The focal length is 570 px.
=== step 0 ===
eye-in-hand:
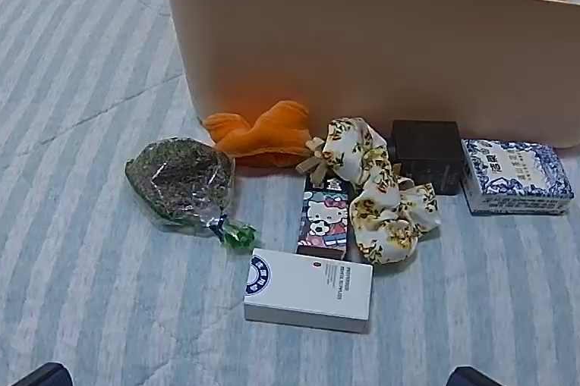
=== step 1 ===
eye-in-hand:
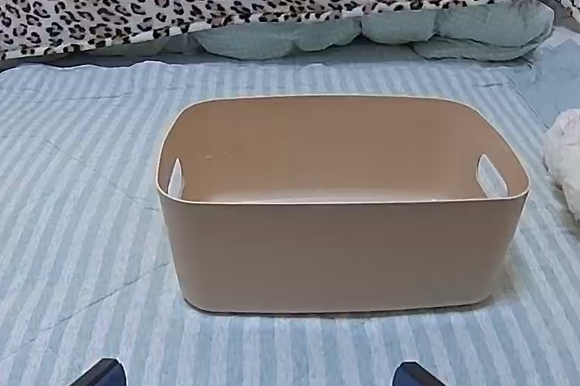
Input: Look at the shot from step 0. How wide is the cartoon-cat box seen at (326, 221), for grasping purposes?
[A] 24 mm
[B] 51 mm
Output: A
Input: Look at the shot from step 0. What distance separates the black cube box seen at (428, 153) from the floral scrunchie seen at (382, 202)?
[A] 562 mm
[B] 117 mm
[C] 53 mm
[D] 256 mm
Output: C
